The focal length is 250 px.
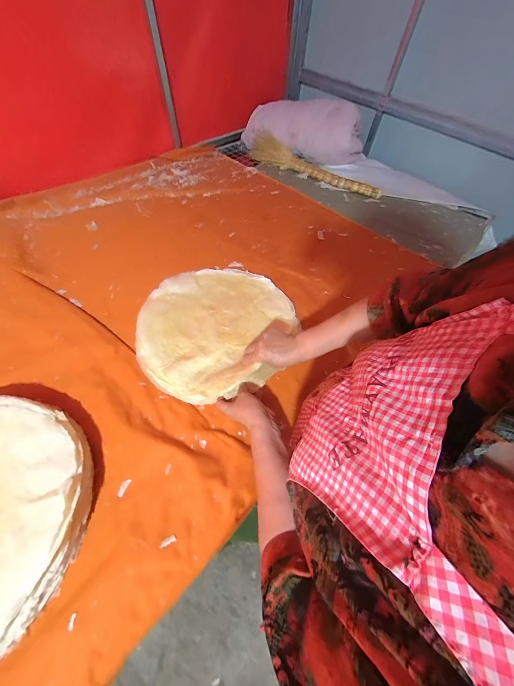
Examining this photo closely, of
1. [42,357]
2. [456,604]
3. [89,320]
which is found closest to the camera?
[456,604]

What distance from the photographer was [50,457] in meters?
0.406

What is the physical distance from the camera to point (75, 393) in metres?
0.514

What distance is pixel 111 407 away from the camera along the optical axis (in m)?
0.504

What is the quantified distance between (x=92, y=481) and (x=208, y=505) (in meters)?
0.209

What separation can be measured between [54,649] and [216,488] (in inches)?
10.37

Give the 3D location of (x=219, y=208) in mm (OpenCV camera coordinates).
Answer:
(-146, -514, 945)

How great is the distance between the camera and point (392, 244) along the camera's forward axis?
857mm

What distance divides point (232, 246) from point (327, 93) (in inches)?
44.28

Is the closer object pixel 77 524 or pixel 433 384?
pixel 433 384

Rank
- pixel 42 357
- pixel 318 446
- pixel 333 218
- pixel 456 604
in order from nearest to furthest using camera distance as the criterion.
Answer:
pixel 456 604 < pixel 318 446 < pixel 42 357 < pixel 333 218

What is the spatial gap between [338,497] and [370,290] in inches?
25.98

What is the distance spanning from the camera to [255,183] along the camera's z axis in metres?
1.024

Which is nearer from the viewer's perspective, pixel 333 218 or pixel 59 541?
pixel 59 541

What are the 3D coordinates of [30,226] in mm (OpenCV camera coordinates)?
(-739, -381, 805)

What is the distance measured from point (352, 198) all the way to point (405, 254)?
37.9cm

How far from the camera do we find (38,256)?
738 millimetres

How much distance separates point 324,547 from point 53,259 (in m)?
0.957

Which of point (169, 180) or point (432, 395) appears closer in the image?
point (432, 395)

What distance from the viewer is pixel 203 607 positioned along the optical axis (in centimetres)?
95.8

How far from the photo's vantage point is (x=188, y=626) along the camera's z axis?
0.937 metres

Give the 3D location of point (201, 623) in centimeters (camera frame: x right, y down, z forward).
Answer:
(-21.3, 107.5, 94.2)

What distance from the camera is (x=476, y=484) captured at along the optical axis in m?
0.146
